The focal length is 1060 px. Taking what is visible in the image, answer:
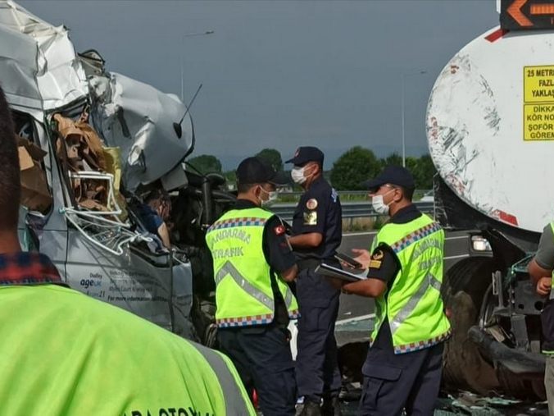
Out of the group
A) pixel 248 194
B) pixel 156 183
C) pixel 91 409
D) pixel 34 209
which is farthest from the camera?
pixel 156 183

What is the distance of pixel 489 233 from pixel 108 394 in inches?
249

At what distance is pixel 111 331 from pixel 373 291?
4.50m

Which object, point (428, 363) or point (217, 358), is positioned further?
point (428, 363)

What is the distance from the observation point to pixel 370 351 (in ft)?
20.1

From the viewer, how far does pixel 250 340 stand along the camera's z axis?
6.51 metres

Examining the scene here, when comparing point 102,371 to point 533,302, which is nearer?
point 102,371

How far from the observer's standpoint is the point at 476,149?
746 cm

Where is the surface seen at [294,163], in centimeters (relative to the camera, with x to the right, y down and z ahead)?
(14, -36, 853)

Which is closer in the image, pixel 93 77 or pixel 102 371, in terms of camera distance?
pixel 102 371

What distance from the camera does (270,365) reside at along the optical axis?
646 centimetres

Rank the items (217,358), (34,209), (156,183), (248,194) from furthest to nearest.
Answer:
1. (156,183)
2. (248,194)
3. (34,209)
4. (217,358)

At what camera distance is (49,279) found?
58.1 inches

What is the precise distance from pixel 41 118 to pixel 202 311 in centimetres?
290

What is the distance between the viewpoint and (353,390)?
8.23 m

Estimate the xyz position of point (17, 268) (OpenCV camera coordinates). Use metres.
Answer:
(-0.35, 0.08, 1.43)

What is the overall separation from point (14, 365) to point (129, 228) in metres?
5.19

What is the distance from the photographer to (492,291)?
302 inches

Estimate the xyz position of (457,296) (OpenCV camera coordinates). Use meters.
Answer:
(1.32, 0.65, 7.74)

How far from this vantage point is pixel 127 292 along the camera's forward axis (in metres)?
6.29

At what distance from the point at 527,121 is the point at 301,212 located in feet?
6.44

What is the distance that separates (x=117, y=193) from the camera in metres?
6.51

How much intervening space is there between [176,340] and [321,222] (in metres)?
6.67
